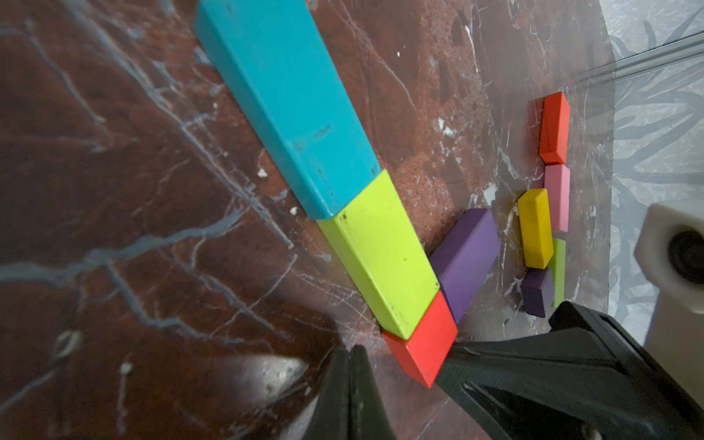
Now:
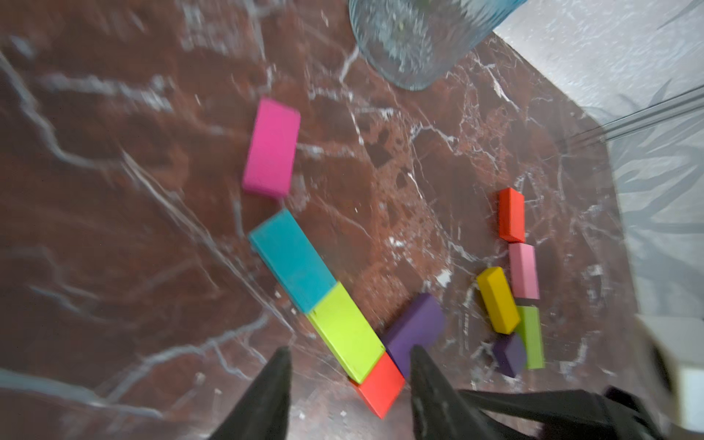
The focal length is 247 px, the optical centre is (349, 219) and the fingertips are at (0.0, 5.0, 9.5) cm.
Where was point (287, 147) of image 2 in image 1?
out of view
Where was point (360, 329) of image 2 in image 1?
[410, 252]
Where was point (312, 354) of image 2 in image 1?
[325, 289]
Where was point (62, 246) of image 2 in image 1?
out of view
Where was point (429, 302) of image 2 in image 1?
[485, 221]
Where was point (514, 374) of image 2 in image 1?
[544, 313]
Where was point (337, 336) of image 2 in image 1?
[377, 263]
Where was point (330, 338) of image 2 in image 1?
[367, 265]
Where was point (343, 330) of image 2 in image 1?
[386, 253]
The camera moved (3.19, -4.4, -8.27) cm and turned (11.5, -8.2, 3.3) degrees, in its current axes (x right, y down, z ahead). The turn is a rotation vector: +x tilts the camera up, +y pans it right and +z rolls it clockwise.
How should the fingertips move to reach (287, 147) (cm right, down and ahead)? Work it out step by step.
Match in image 1: out of view, so can't triangulate
Depth: about 17.3 cm
Right of the camera: about -4.4 cm
Down from the camera: about -4.7 cm
Offset = (right, down, depth) - fingertips = (-4.4, -4.7, 17.3) - (0.0, 5.0, 9.5) = (-4.4, -9.7, 7.8) cm
Would the fingertips close on that exact spot? no
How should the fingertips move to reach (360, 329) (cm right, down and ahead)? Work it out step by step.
Match in image 1: (410, 252)
Lens distortion: small
Without the rotation = (410, 252) rotated by (-11.5, 8.2, -3.3) degrees = (457, 303)
Disparity in x = 457 - 360 = 97 px
Pixels from centre = 457 - 349 = 108 px
Depth = (focal length * move right - pixels from centre * move ahead) / disparity = (247 * 3.19 - 108 * (-8.27)) / 97 = (787.93 - (-893.16)) / 97 = 1681.09 / 97 = 17.3 cm
Right of the camera: about 0.8 cm
Down from the camera: about 7.2 cm
Offset = (right, down, depth) - fingertips = (0.8, 7.2, 17.3) - (0.0, 5.0, 9.5) = (0.8, 2.2, 7.8) cm
Would the fingertips close on that exact spot? no
